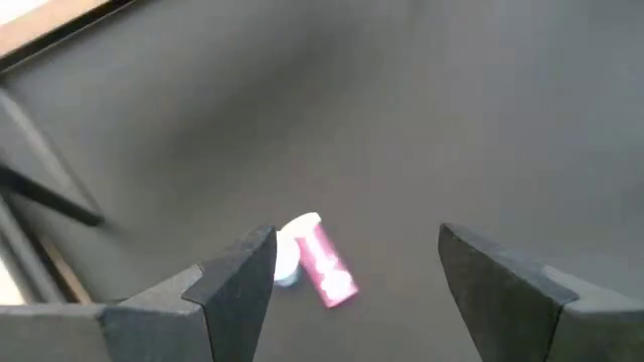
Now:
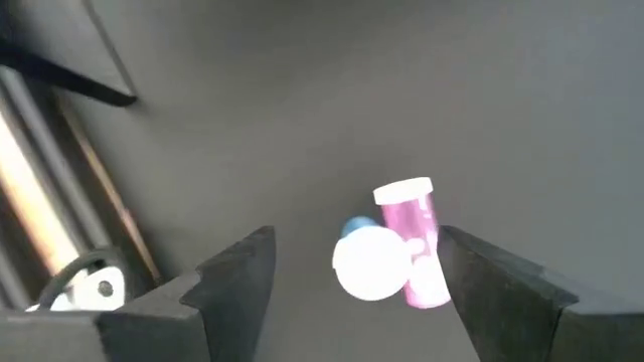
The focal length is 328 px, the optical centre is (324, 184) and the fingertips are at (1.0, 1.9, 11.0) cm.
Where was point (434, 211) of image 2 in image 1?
[327, 237]
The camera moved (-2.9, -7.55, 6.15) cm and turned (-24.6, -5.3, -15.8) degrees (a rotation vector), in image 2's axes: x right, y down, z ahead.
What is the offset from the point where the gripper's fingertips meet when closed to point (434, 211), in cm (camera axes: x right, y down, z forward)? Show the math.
Same point in image 1: (327, 237)
Lens distortion: small
Corrected for the turn = (327, 237) rotated by (24.6, 5.3, 15.8) degrees = (363, 98)
Disparity in y = 98 - 211 = -113 px
Pixels from centre = 98 - 184 = -86 px
Depth = (focal length * move down - pixels from centre * move ahead) / disparity = (328 * (-7.55) - (-86) * 6.15) / (-113) = (-2476.4 - (-528.9)) / (-113) = -1947.5 / (-113) = 17.2 cm
Right of the camera = (x - centre x) * depth / focal length = (434 - 324) * 17.2 / 328 = 5.8 cm
Down from the camera = (y - centre y) * depth / focal length = (211 - 184) * 17.2 / 328 = 1.4 cm
Offset = (right, down, depth) - fingertips = (5.8, 1.4, 17.2) - (1.0, 1.9, 11.0) = (4.8, -0.5, 6.2) cm
Between the fingers? no
